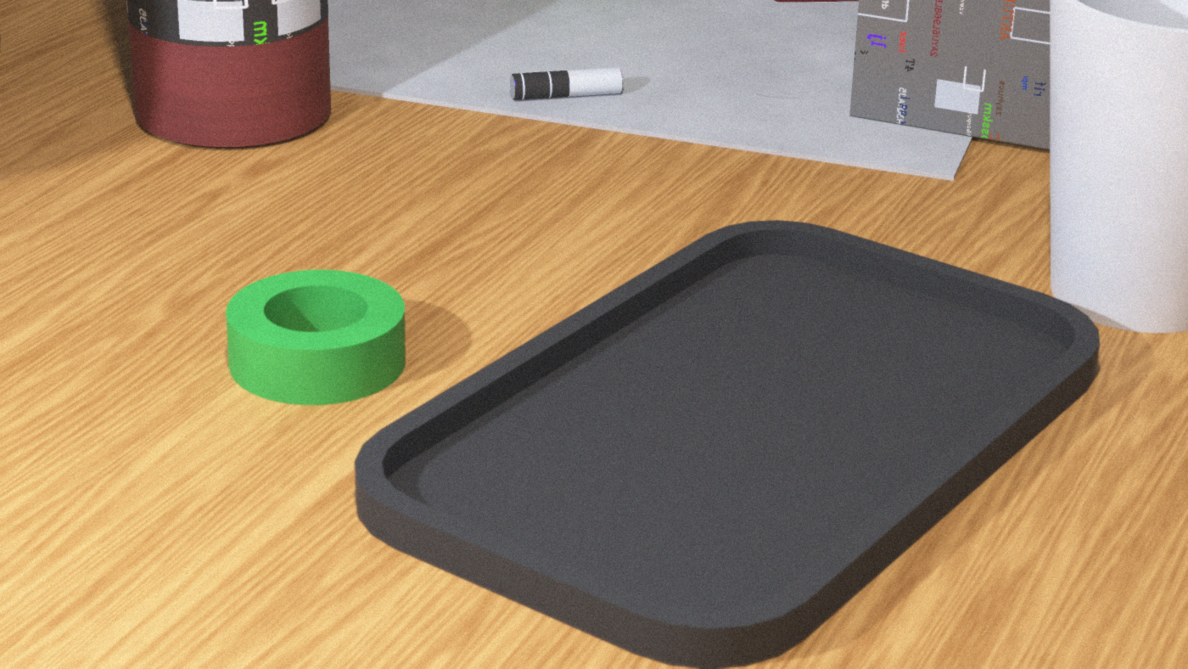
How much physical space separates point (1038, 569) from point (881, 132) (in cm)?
30.5

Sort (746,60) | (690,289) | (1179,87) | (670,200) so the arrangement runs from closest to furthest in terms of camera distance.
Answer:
(1179,87)
(690,289)
(670,200)
(746,60)

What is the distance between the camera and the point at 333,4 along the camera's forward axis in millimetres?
1008

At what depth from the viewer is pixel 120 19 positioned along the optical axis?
99.0cm

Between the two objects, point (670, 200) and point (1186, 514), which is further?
point (670, 200)

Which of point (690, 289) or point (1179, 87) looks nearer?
point (1179, 87)

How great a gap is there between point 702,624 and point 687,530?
2.34 inches

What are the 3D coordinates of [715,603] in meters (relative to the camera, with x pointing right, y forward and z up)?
(0.032, 0.600, -0.070)

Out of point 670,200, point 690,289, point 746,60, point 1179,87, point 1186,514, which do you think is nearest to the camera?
point 1186,514

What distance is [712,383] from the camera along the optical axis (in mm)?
706

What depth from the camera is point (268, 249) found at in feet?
2.59

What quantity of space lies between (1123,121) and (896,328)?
9.7cm

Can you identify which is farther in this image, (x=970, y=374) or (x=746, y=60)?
(x=746, y=60)

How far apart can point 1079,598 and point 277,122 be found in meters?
0.39

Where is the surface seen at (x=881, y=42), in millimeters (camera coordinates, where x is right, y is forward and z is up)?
(111, 887, 113)

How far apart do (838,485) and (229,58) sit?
31.7 cm

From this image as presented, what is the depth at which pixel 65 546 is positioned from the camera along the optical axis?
622 mm

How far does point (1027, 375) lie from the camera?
28.17 inches

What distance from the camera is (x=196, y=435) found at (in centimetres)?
67.6

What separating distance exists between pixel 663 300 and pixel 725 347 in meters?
0.04

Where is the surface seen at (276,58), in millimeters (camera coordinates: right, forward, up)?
(-118, 855, 103)

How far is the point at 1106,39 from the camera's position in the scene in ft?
2.31

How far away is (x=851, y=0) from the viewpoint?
1.03 m
